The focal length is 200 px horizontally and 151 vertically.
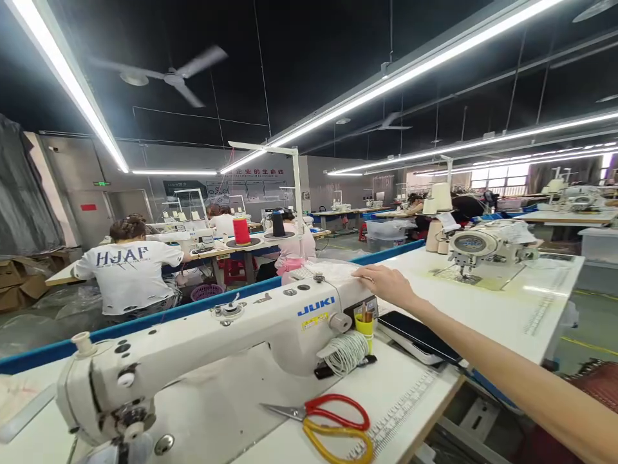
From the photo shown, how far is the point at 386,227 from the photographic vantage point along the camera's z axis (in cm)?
362.6

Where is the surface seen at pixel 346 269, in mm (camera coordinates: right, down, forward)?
(84, 120, 510)

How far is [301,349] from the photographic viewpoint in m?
0.388

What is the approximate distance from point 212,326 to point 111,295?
3.323ft

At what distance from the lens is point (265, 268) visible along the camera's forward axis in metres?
1.920

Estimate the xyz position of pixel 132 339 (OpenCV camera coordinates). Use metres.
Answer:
(-0.246, 0.200, 0.242)

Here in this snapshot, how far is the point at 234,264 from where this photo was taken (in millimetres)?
2702

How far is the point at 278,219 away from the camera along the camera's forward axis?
658 mm

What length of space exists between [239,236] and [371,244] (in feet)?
11.953

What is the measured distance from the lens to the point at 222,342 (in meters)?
0.285

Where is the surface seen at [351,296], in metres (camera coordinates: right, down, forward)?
(0.085, 0.183, 0.459)

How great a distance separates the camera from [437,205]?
4.307 ft

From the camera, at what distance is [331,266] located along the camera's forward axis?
52.4 cm

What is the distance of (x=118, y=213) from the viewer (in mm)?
5284
